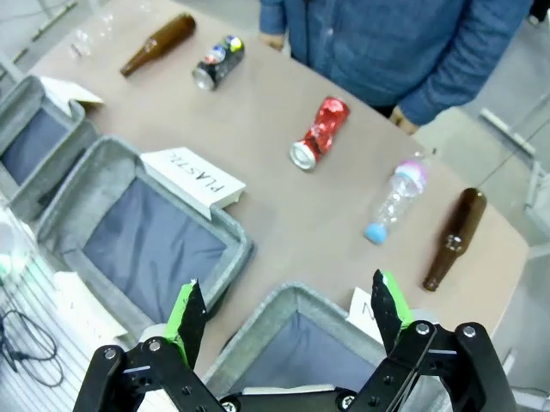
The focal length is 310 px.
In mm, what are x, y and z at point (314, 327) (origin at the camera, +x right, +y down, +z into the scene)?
(50, 167, 427)

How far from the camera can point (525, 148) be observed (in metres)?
1.640

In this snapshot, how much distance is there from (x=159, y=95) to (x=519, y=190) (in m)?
2.076

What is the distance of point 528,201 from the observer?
5.105 feet

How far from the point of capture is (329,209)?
48.5 cm

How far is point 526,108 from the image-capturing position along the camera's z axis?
1466 mm

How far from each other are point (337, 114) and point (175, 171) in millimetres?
276

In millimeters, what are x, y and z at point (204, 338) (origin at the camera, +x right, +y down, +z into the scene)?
(-111, 187, 424)

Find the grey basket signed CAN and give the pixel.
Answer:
[257, 323]

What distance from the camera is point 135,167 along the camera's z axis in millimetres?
459

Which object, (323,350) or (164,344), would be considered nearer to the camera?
(164,344)

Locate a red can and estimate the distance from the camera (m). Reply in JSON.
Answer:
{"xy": [320, 130], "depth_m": 0.487}

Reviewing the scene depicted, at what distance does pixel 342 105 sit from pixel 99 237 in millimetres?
458

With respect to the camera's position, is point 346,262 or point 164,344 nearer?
point 164,344

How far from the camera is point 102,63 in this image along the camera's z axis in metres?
0.545

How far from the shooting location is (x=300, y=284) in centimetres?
37.4

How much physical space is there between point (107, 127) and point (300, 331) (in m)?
0.485

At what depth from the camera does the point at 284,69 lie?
564 mm
